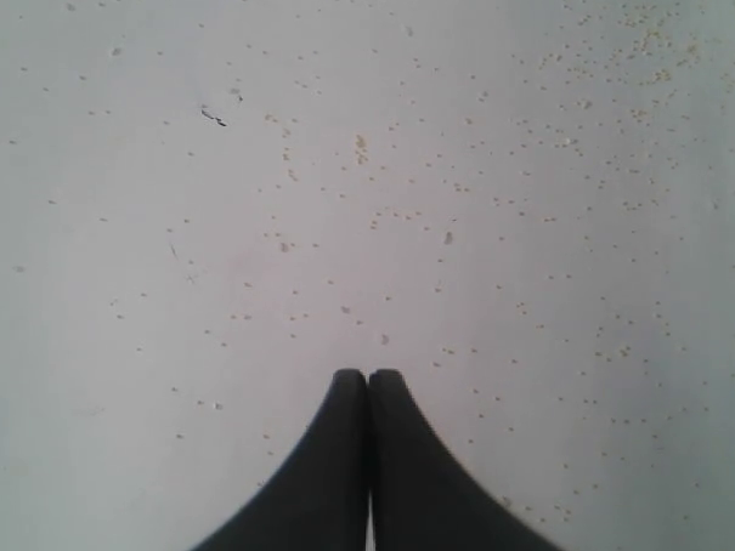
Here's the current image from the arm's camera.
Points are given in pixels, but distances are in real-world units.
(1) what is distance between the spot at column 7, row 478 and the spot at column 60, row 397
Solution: 1.6 in
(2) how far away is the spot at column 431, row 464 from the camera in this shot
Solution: 3.3 in
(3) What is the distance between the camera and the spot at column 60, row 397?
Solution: 10.7 in
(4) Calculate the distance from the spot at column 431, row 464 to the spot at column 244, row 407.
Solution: 8.2 in
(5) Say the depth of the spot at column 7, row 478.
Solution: 10.4 in
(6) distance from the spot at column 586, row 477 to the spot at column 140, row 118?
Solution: 10.8 in
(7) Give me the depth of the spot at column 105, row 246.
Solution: 11.1 in
